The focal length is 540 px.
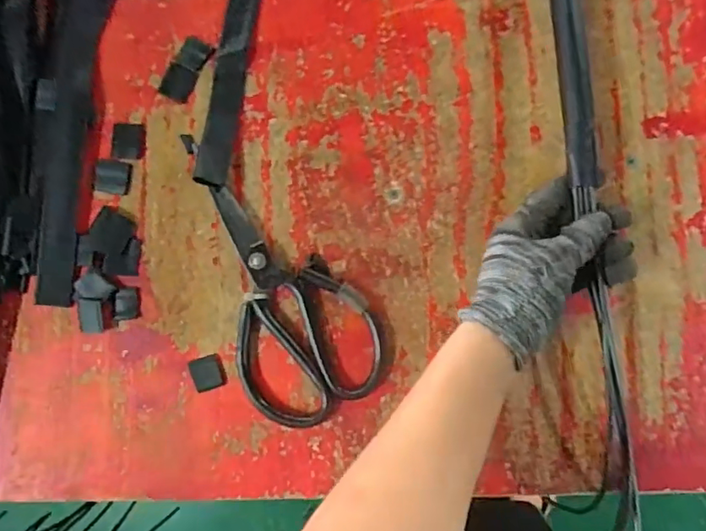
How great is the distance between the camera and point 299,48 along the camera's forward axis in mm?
437

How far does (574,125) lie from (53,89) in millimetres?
411

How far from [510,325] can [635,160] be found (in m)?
0.181

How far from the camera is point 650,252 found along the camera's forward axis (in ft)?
1.324

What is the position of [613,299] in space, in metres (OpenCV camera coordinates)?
(0.194, 0.025, 0.404)

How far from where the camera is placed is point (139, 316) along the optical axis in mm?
439

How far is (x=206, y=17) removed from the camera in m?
0.446

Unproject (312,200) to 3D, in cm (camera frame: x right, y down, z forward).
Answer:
(-3.2, -5.1, 42.9)

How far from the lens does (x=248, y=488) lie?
16.26 inches

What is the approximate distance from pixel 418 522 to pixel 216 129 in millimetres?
316

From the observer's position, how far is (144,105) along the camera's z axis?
1.470 ft

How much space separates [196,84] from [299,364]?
240 mm

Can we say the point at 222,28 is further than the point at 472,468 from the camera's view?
Yes

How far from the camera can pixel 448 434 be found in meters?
0.311

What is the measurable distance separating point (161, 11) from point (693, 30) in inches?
16.52

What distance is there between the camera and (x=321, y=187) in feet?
1.407

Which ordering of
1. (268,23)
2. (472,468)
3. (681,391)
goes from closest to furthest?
(472,468) < (681,391) < (268,23)

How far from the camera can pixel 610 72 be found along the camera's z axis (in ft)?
1.348

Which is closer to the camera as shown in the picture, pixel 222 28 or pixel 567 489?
pixel 567 489

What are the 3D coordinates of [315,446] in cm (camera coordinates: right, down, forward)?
(-2.9, 13.8, 41.4)

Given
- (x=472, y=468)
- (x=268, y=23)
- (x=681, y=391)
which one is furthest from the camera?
(x=268, y=23)

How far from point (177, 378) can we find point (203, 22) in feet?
0.951
